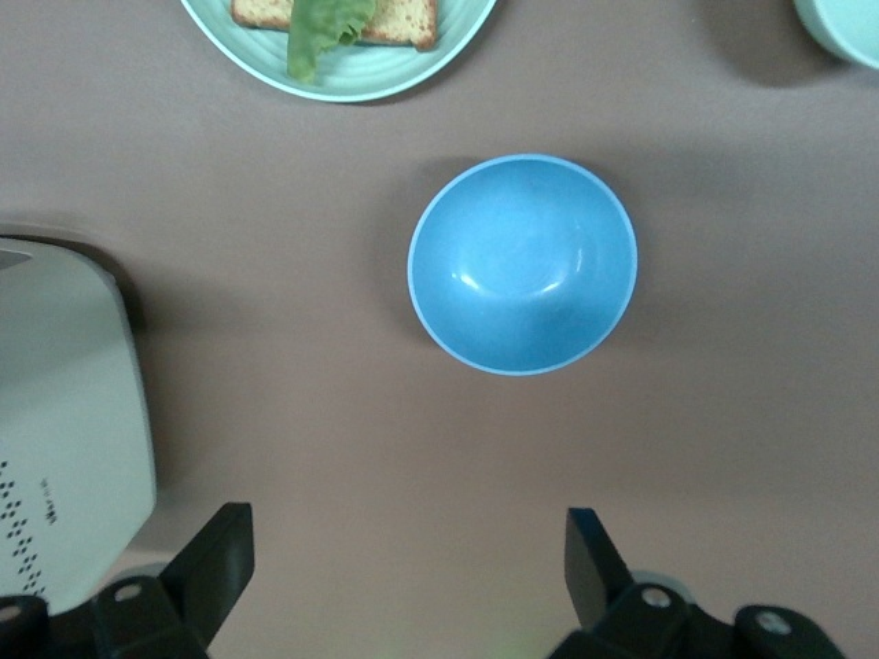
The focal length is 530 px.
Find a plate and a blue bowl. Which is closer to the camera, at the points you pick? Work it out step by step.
Plate: at (355, 74), depth ≈ 32.0 cm
Blue bowl: at (523, 253), depth ≈ 36.1 cm
Depths: 32.0 < 36.1
Closer to the camera: plate
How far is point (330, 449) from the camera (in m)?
0.438
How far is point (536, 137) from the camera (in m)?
0.339
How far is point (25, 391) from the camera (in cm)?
29.2
